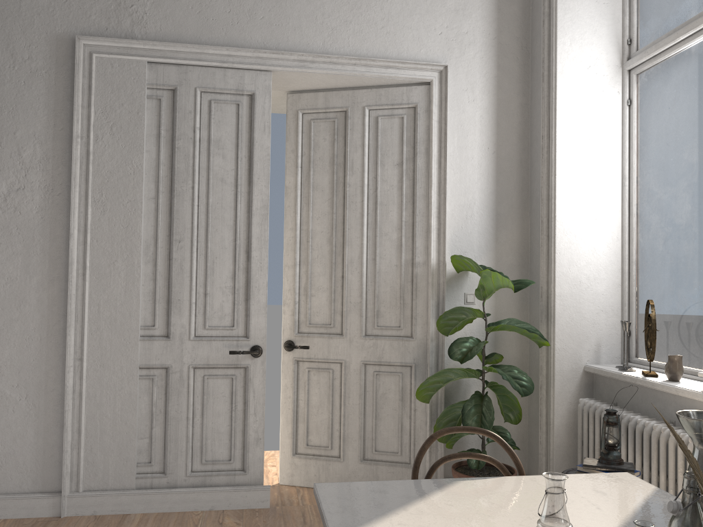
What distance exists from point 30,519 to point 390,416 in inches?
90.1

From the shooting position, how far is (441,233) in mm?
4096

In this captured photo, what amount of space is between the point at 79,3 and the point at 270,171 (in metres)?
40.5

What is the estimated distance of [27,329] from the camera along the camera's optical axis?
3690 mm

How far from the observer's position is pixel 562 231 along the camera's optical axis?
3.87m

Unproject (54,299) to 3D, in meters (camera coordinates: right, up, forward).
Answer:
(-1.81, -0.19, 3.72)

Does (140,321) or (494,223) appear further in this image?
(494,223)

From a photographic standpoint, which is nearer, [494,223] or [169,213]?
[169,213]

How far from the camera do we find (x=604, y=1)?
396cm

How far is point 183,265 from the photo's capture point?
3864 mm

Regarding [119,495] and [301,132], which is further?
[301,132]

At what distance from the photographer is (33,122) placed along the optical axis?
3.73 m

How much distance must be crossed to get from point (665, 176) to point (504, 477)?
2.40 meters

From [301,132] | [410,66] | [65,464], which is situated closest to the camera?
[65,464]

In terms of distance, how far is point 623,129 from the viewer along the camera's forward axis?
394cm

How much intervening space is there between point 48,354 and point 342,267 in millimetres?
1946

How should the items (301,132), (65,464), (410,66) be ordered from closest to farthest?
(65,464), (410,66), (301,132)

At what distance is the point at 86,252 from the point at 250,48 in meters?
1.66

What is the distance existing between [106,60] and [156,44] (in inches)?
12.9

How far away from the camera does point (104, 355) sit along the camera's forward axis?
376 centimetres

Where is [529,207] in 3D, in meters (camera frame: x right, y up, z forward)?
(1.24, 0.43, 4.23)

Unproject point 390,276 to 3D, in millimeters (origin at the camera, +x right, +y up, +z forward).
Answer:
(267, -51, 4194)

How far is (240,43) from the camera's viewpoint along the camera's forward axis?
12.9 ft
